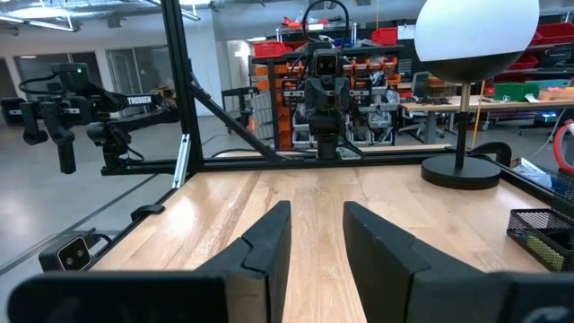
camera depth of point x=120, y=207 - 2525 millimeters
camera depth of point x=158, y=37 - 4941 millimeters
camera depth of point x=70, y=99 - 674 millimeters
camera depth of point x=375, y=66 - 2112 millimeters
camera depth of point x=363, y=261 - 84 millimeters
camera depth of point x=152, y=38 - 4935 millimeters
